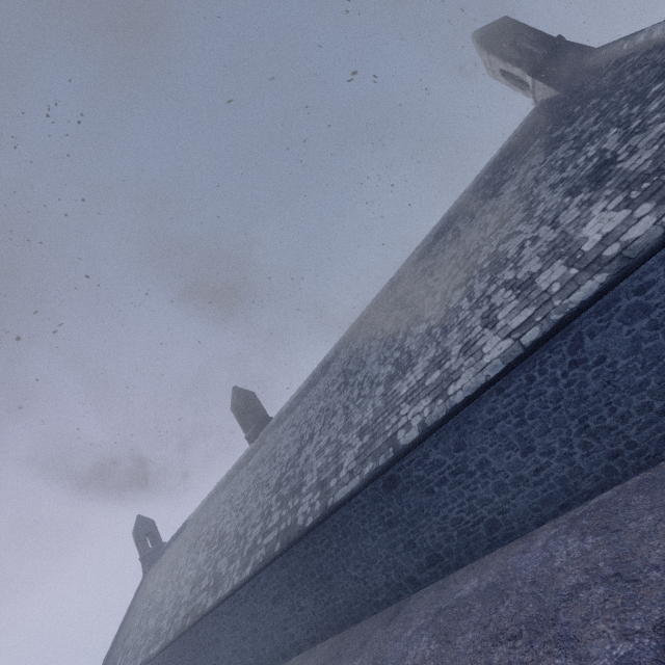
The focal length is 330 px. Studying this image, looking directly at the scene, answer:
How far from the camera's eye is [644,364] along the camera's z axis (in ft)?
19.7

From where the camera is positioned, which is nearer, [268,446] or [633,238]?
[633,238]

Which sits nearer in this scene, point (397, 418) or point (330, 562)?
point (397, 418)

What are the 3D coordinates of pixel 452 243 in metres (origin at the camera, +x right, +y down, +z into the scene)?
(4.41, -3.26, 12.22)

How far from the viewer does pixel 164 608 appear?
749 inches

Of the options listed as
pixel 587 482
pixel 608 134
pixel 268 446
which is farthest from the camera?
pixel 268 446

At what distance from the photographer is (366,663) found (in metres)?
7.18

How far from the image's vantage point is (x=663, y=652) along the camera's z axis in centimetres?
314

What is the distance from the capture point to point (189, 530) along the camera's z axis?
24.2 meters

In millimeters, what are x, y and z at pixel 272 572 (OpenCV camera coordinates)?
(-2110, 8458, 11742)

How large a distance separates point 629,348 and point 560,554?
3.84 meters

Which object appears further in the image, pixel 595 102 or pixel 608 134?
pixel 595 102

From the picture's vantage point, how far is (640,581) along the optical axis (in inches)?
158

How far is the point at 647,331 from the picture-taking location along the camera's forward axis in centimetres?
596

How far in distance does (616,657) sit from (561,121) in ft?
41.5

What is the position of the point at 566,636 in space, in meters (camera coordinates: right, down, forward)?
(2.87, 3.73, 4.08)

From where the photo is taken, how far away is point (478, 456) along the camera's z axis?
768 centimetres

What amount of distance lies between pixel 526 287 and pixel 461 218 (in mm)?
5890

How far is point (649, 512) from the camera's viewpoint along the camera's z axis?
16.3ft

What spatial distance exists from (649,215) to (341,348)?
499 inches

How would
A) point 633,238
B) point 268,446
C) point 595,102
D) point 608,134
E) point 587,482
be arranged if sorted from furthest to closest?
point 268,446 > point 595,102 > point 608,134 > point 587,482 > point 633,238

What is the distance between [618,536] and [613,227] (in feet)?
18.3

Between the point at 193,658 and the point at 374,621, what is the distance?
456 inches
